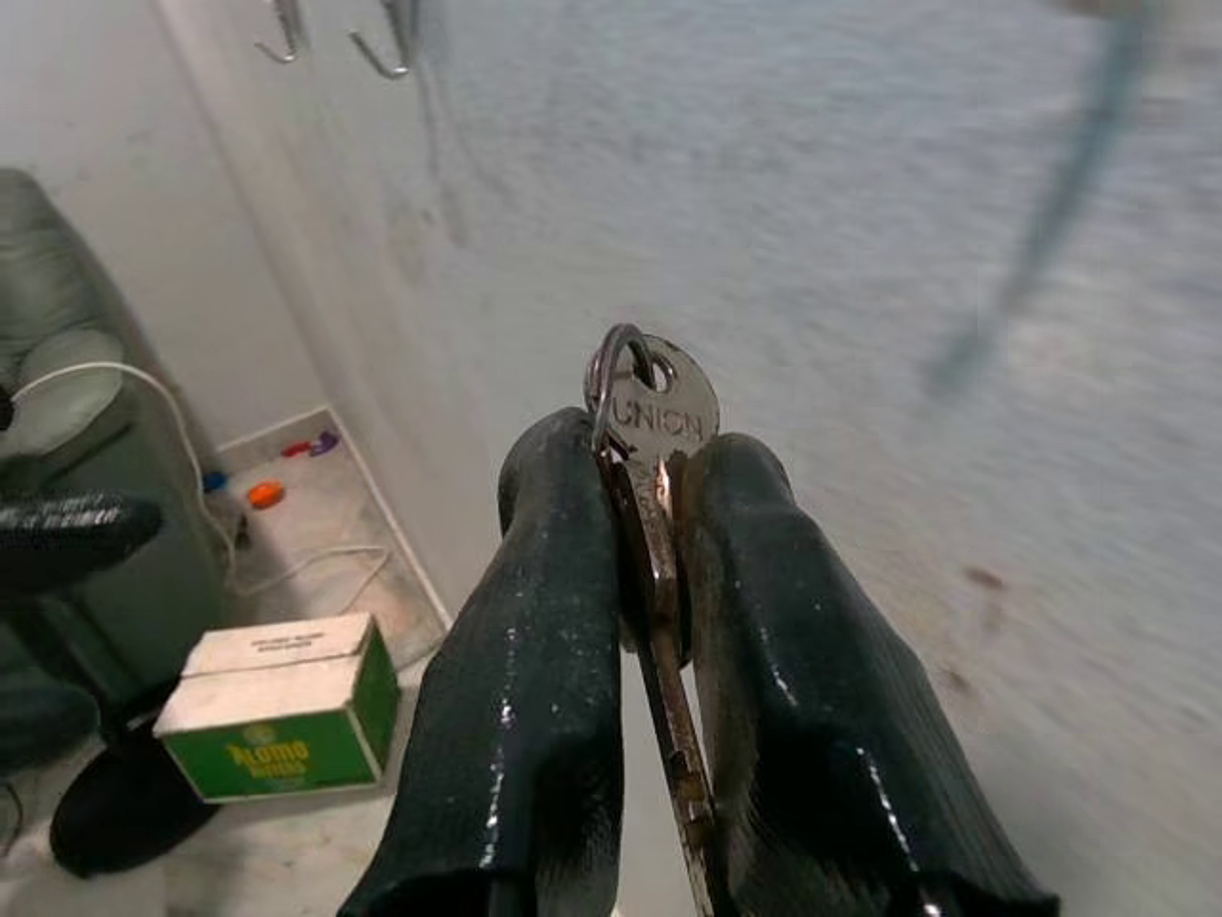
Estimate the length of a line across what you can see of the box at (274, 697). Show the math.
Actual size ≈ 22.9 cm
Opposite edges: (266, 624), (286, 793)
Apparent size = √((286 − 266)² + (793 − 624)²) = 170 px
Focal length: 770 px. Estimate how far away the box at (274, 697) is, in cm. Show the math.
Distance = focal length × actual size / apparent size = 770 × 22.9 / 170 = 103.7 cm
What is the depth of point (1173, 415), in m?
0.092
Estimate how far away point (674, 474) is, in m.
0.097
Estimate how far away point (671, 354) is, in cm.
12.4
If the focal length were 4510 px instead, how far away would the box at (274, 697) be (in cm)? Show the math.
Distance = focal length × actual size / apparent size = 4510 × 22.9 / 170 = 607.5 cm
